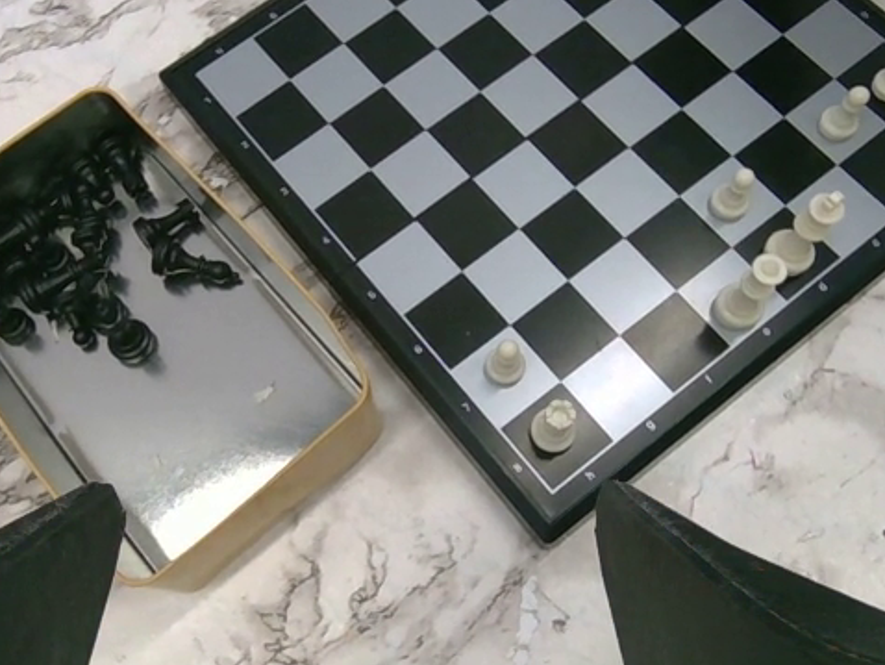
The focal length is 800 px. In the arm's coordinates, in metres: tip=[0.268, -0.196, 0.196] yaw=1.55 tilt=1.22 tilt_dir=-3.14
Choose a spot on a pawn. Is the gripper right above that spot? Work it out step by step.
Pawn: at (841, 115)
Where the gripper would land: (405, 600)
Error right in the picture ≈ 0.192 m
Error up in the picture ≈ 0.197 m
Picture right, in the arm's axes = (cos(yaw), sin(yaw)) = (cos(1.55), sin(1.55)) = (0.021, 1.000)
Picture up, in the arm's axes = (-sin(yaw), cos(yaw)) = (-1.000, 0.021)
Move = error right * picture right + error up * picture up = 0.192 * (0.021, 1.000) + 0.197 * (-1.000, 0.021) = (-0.193, 0.196) m
New position = tip + move = (0.268, -0.196) + (-0.193, 0.196) = (0.075, 0.000) m
Distance to move = sqrt((-0.193)^2 + 0.196^2) = 0.275 m
Lined up (within 0.02 m)? 0.275 >= 0.02, so no
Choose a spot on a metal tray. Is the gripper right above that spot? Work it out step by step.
Metal tray: at (221, 430)
Where the gripper would land: (405, 600)
Error right in the picture ≈ -0.077 m
Error up in the picture ≈ 0.070 m
Picture right, in the arm's axes = (cos(yaw), sin(yaw)) = (cos(1.55), sin(1.55)) = (0.021, 1.000)
Picture up, in the arm's axes = (-sin(yaw), cos(yaw)) = (-1.000, 0.021)
Move = error right * picture right + error up * picture up = -0.077 * (0.021, 1.000) + 0.070 * (-1.000, 0.021) = (-0.072, -0.076) m
New position = tip + move = (0.268, -0.196) + (-0.072, -0.076) = (0.196, -0.272) m
Distance to move = sqrt((-0.072)^2 + (-0.076)^2) = 0.105 m
Lined up (within 0.02 m)? 0.105 >= 0.02, so no
